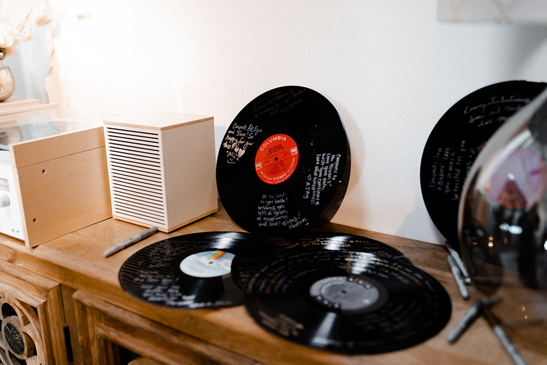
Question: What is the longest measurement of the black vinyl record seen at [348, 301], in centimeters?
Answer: 30 centimetres

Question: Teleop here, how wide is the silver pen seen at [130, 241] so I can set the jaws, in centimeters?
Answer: 1 centimetre

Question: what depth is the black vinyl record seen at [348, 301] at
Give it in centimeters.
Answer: 89 centimetres

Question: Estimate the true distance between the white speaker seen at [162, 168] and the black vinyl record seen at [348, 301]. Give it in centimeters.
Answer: 43 centimetres

